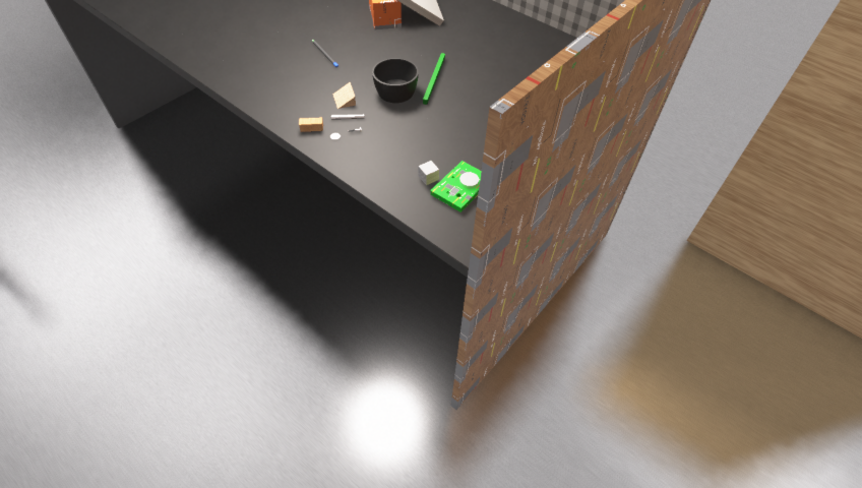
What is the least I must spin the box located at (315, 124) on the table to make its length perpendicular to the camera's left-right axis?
83 degrees
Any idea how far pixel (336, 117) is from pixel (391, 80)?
18 cm
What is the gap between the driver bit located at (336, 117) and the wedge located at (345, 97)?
3 cm
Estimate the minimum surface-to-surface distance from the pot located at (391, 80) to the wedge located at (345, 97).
5 cm
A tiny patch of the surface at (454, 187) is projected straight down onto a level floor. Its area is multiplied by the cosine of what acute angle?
2 degrees
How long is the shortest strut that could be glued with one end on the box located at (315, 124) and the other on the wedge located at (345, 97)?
6 cm
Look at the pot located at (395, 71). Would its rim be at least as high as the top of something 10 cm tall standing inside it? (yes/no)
No
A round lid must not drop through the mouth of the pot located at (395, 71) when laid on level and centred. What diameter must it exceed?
10 cm
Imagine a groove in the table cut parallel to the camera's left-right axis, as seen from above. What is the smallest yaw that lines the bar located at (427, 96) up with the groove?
77 degrees
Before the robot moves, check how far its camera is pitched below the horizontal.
52 degrees
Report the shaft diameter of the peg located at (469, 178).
4 cm
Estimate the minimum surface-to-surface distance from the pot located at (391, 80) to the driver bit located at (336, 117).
7 cm
